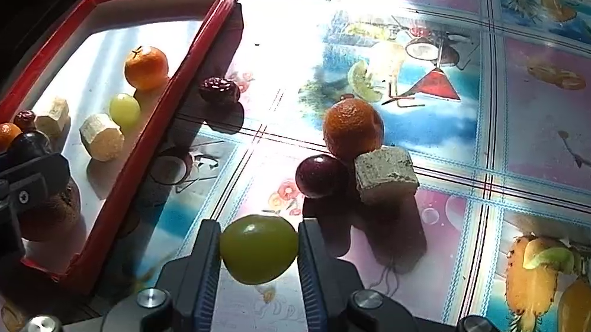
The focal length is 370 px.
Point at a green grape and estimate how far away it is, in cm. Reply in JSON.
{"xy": [259, 245], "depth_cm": 11.1}
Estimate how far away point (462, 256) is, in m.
0.16
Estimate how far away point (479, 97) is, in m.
0.21
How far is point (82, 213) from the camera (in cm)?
22.6
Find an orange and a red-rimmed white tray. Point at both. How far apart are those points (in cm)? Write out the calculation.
Orange: pixel (354, 130), depth ≈ 18.3 cm
Red-rimmed white tray: pixel (173, 15), depth ≈ 34.9 cm
Offset across the image ≈ 18.1 cm
Depth offset = 34.9 − 18.3 = 16.6 cm
Distance = √(offset across the image² + depth offset²) = √(18.1² + 16.6²) = 24.6 cm
